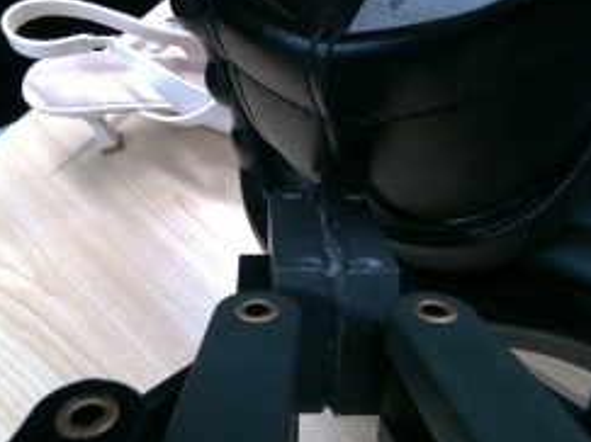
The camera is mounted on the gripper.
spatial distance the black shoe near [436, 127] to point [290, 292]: 35 mm.
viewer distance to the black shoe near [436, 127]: 85 mm.
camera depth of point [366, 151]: 92 mm.
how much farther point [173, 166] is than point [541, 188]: 224 mm.
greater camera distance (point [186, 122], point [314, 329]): Point [186, 122].
